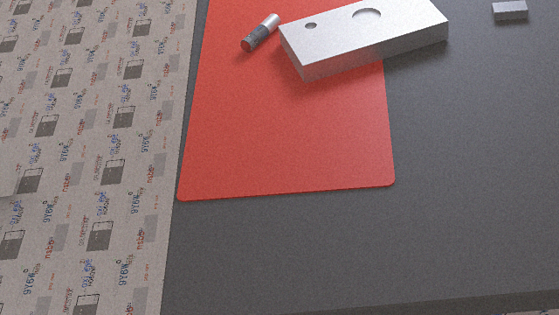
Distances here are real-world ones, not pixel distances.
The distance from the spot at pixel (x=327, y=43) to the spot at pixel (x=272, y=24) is 3.9 inches.
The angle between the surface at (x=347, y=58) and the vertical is 0 deg.
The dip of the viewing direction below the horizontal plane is 42 deg.
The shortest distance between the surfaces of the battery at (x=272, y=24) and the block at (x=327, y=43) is 0.7 inches.
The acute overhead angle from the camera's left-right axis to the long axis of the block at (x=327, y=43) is 18 deg.
